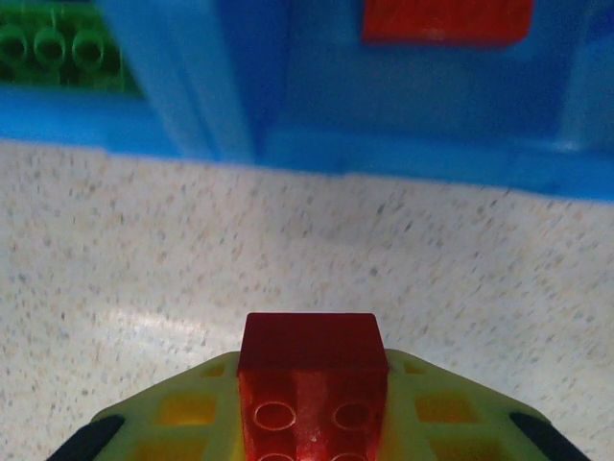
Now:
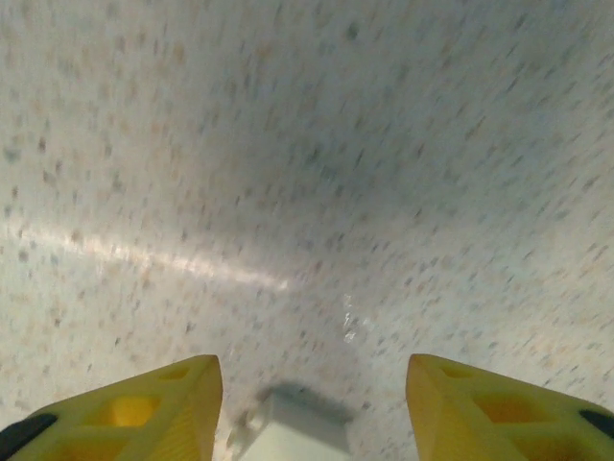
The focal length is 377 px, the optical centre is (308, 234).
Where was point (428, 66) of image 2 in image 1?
[422, 283]
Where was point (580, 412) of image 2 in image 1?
on the gripper
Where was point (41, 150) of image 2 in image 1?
[203, 345]
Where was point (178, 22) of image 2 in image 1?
[276, 277]
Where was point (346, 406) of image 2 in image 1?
out of view
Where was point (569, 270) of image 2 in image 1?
[551, 396]
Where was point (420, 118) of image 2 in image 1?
[422, 311]
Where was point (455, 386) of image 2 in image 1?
on the gripper
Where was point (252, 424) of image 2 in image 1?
out of view
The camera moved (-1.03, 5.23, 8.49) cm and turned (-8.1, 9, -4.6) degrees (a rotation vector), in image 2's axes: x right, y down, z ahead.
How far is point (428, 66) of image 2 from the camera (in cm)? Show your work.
Match in image 1: (422, 283)
Lens distortion: small
Without the rotation = (422, 283) rotated by (8.1, -9, 4.6) degrees = (357, 235)
Disparity in y = 235 - 66 = 169 px
Pixels from centre = 235 - 234 = 1 px
Depth = (focal length · move down - pixels from centre · move ahead) / disparity = (377 · 5.23 - 1 · 8.49) / 169 = (1971.71 - 8.49) / 169 = 1963.22 / 169 = 11.6 cm
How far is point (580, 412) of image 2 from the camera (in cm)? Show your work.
Match in image 1: it moves with the camera, so can't triangulate
Depth ≈ 6.2 cm
